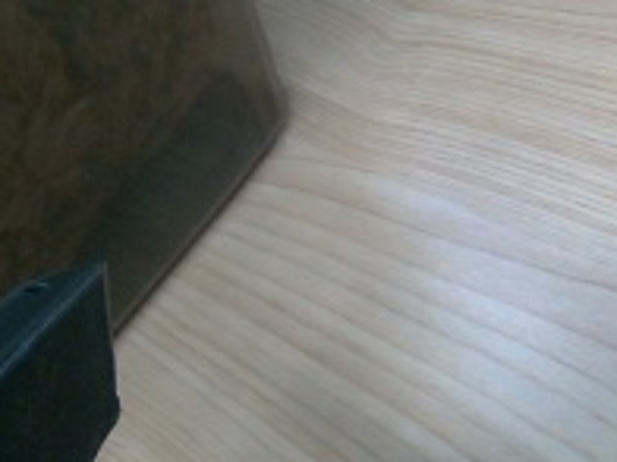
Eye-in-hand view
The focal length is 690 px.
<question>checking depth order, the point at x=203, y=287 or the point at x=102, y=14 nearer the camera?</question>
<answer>the point at x=102, y=14</answer>
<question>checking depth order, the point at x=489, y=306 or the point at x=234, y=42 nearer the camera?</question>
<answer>the point at x=489, y=306</answer>
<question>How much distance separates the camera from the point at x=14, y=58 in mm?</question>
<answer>151 mm</answer>
